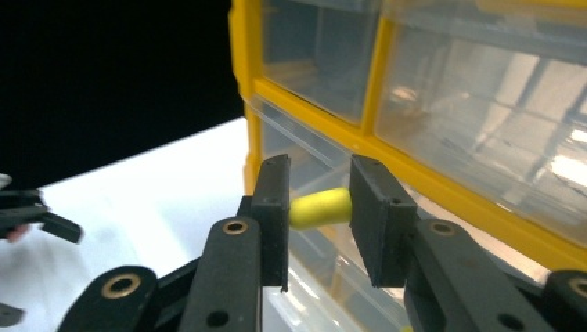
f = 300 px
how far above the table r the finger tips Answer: 24.1 centimeters
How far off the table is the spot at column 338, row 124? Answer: 21.7 centimeters
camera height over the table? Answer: 31.6 centimeters
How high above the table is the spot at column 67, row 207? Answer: 0.0 centimeters
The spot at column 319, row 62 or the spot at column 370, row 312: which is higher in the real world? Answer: the spot at column 319, row 62
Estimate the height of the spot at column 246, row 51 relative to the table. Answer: 23.9 centimeters
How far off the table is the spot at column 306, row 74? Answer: 23.6 centimeters
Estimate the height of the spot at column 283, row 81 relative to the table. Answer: 22.2 centimeters
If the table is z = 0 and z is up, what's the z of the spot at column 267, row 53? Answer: 23.7 centimeters
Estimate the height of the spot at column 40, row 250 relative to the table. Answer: 0.0 centimeters
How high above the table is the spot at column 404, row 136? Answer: 22.8 centimeters
